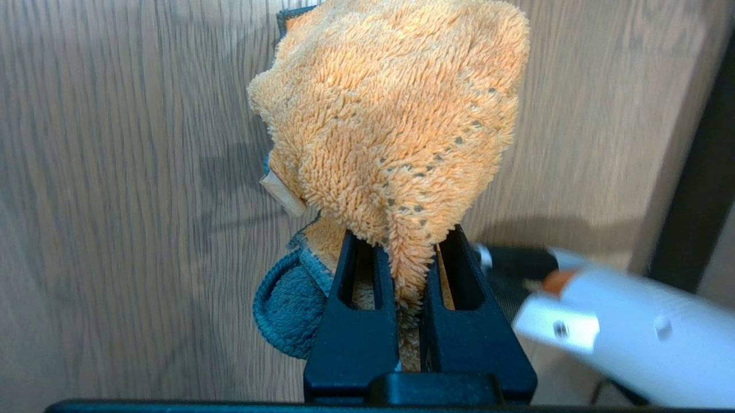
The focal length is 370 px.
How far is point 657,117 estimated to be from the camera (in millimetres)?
400

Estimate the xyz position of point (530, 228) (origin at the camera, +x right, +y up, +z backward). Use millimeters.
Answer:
(179, -22, -410)

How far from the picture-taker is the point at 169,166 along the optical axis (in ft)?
0.99

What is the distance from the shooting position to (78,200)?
295 mm

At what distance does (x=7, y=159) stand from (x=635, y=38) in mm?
560

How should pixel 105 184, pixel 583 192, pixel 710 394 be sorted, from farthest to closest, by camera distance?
pixel 583 192 → pixel 105 184 → pixel 710 394

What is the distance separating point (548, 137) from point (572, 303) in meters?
0.17

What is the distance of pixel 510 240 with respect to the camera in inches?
16.19

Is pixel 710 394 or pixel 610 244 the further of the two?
pixel 610 244

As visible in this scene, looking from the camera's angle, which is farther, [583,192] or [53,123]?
[583,192]

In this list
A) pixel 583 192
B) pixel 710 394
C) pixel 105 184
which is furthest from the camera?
pixel 583 192

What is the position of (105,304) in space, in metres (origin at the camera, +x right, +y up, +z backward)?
(-0.234, -0.085, -0.324)

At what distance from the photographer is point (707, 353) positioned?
23.7 cm

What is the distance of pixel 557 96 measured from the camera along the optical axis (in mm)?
366

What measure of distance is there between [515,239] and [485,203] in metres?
0.06

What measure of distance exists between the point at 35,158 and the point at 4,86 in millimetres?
53

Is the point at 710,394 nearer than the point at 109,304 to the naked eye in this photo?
Yes

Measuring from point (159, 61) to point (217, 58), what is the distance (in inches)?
1.65

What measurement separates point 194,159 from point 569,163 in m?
0.37

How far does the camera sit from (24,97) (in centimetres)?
26.6

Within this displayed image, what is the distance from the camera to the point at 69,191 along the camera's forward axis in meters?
0.29

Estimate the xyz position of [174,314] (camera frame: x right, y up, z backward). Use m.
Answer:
(-0.180, -0.098, -0.339)

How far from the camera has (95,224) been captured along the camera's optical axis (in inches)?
11.94
